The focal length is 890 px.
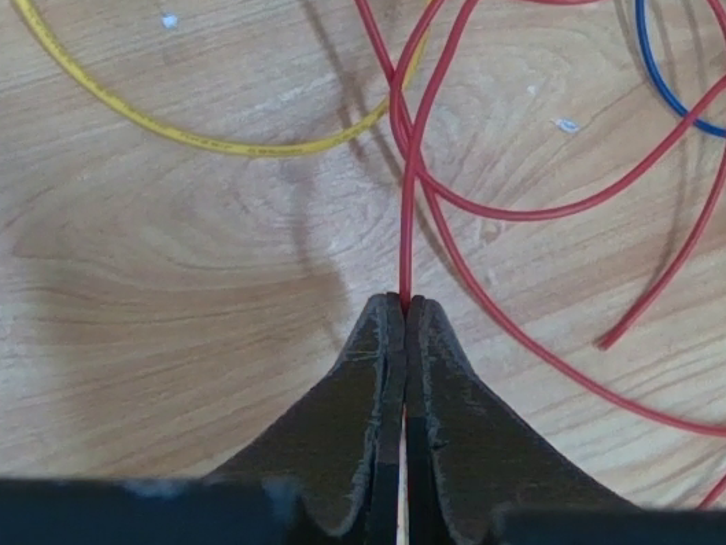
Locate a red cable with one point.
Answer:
(409, 236)

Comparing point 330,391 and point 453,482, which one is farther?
point 330,391

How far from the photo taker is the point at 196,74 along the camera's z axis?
159 millimetres

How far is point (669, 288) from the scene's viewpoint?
19.6cm

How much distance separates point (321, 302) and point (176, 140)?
0.04 meters

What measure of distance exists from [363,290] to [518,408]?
0.04 m

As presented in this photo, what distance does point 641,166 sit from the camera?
0.621 ft

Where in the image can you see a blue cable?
(642, 22)

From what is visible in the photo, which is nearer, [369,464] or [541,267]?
[369,464]

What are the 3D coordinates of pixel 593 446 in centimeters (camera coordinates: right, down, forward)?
(5.1, 3.8, 19.6)

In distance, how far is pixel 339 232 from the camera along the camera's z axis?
0.17m

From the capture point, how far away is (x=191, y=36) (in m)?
0.16

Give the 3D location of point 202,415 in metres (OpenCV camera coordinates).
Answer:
(-0.029, 0.026, 0.168)

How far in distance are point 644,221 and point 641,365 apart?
32 mm

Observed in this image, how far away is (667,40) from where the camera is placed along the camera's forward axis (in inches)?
7.40

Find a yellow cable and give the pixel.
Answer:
[240, 147]

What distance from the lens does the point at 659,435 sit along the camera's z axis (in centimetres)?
20.1

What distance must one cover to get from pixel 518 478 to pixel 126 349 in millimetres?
100

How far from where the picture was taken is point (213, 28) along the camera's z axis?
0.16m

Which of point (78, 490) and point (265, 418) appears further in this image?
point (265, 418)
